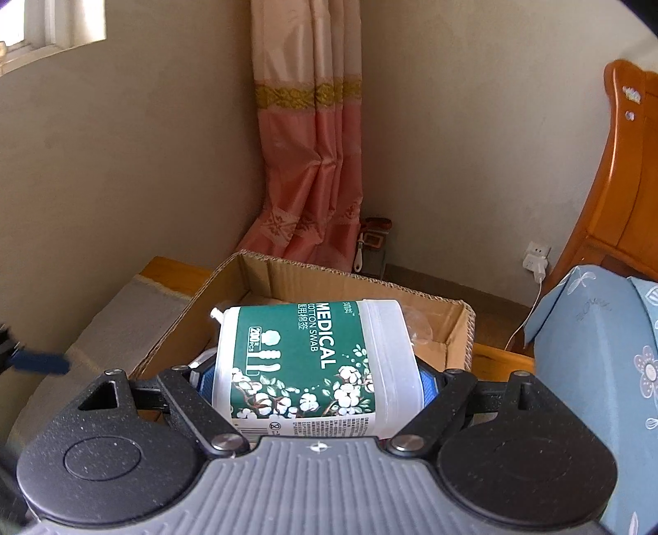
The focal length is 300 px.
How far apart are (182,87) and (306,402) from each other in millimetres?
564

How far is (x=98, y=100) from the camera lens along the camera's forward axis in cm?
29.1

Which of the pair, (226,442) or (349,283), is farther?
(349,283)

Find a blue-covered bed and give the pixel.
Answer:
[596, 354]

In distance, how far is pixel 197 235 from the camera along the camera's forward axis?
2.022 ft

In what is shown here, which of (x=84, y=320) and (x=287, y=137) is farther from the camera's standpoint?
(x=287, y=137)

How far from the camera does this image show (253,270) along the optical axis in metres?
0.33

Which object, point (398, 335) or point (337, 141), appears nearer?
point (398, 335)

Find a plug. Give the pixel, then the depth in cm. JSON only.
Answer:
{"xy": [536, 257], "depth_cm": 83.8}

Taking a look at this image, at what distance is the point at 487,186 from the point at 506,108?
25.7 cm

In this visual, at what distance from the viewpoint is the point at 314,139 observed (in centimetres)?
61.3

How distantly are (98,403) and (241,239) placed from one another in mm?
752

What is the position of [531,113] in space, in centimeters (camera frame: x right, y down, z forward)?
(59.3, -46.9, 60.0)

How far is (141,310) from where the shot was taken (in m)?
0.35

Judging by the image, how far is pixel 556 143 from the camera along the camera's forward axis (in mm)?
609

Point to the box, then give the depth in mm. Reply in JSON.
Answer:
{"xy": [460, 325], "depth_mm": 269}

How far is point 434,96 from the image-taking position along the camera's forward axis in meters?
0.70

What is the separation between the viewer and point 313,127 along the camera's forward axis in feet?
1.93

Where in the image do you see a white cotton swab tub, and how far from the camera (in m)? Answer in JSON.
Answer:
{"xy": [312, 362], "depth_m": 0.105}

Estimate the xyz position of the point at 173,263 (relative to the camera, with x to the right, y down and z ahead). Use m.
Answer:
(-0.214, -0.028, 0.419)

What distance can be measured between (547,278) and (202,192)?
102.5 centimetres
